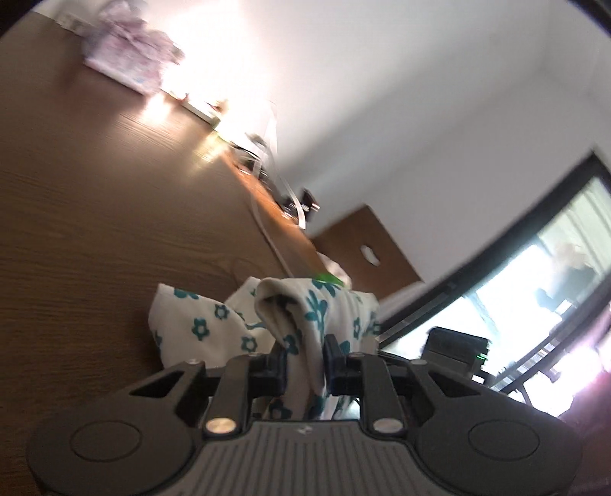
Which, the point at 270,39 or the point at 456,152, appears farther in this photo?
the point at 456,152

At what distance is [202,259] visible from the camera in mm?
281

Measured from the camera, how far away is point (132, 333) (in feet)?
0.527

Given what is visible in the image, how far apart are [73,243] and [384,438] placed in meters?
0.213

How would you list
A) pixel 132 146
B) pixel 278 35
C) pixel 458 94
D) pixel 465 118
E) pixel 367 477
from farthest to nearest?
pixel 465 118
pixel 458 94
pixel 278 35
pixel 132 146
pixel 367 477

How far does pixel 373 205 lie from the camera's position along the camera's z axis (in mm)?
1379

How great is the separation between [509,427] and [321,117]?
1.015 meters

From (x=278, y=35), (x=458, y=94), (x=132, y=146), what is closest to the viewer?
(x=132, y=146)

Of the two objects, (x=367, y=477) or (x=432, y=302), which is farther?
(x=432, y=302)

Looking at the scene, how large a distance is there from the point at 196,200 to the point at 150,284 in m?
0.179

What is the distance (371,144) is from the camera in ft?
3.659

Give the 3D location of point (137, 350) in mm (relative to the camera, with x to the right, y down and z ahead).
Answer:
(-107, 47, 156)

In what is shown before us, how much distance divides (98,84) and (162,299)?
1.273ft

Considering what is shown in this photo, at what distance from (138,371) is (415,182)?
1.424 metres

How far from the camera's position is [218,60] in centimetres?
54.1

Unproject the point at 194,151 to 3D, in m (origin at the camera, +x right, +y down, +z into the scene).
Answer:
(-0.190, -0.215, 0.430)

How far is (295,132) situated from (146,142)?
68.9 centimetres

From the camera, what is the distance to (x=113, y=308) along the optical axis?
15.8 centimetres

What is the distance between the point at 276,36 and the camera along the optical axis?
1.788ft

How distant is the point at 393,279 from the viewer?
1.007 metres

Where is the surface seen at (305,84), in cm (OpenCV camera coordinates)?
(-0.1, -58.9, 73.0)

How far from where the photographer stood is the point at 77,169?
0.593 feet

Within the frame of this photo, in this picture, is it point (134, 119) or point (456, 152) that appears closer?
point (134, 119)
